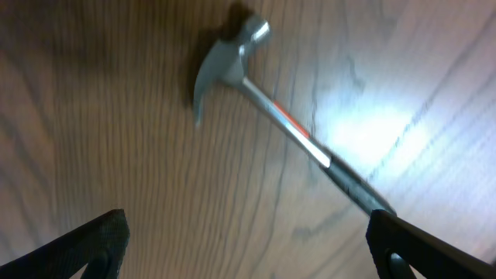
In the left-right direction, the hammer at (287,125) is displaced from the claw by 26 millimeters right.
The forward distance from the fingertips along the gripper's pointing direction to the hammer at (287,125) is 77 millimeters.
